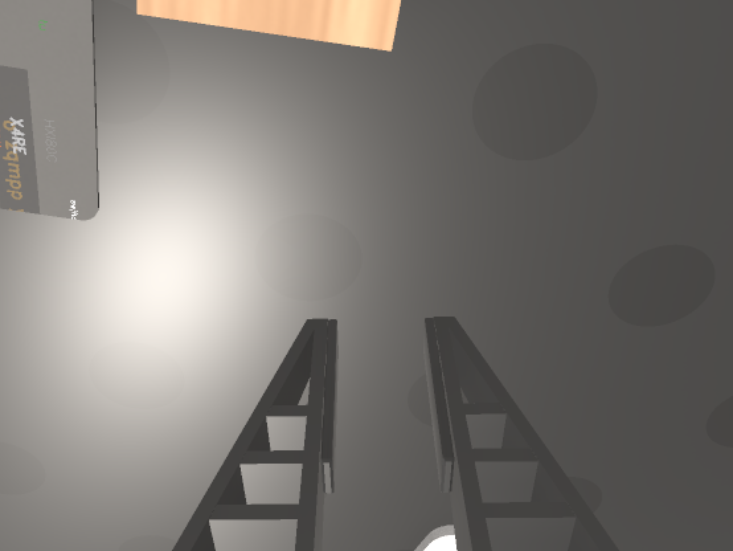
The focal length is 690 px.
<question>Estimate how far the spot at pixel x=193, y=473 lies from the spot at pixel x=143, y=368 in the physical scene.
A) 25 mm
B) 37 mm
C) 53 mm
D) 77 mm</question>
<answer>B) 37 mm</answer>
<question>Can you tell if the spot at pixel x=54, y=1 is closer to the camera than the spot at pixel x=523, y=175?
A) Yes
B) No</question>
<answer>A) Yes</answer>
<question>Camera-to-spot at pixel x=384, y=70 range?
A) 52 mm
B) 112 mm
C) 25 mm</question>
<answer>B) 112 mm</answer>
<question>Guess how far the spot at pixel x=143, y=368 is from the lens.
A) 15 mm
B) 33 mm
C) 70 mm
D) 150 mm</question>
<answer>D) 150 mm</answer>
<question>Please tell me whether the spot at pixel x=193, y=473 or the spot at pixel x=332, y=12 is farther from the camera.
A) the spot at pixel x=332, y=12
B) the spot at pixel x=193, y=473</question>
<answer>B) the spot at pixel x=193, y=473</answer>
<question>Work out how far the spot at pixel x=176, y=375 is from the camera's viewpoint.
A) 151 mm
B) 351 mm
C) 535 mm
D) 231 mm</question>
<answer>A) 151 mm</answer>
<question>Find the distance between the spot at pixel x=54, y=1 and the spot at pixel x=176, y=375.
A) 80 mm
B) 52 mm</question>
<answer>A) 80 mm</answer>
<question>If I drew a straight line from the spot at pixel x=384, y=70 to the spot at pixel x=523, y=175, how long would it be?
A) 97 mm
B) 32 mm
C) 56 mm
D) 169 mm</question>
<answer>B) 32 mm</answer>
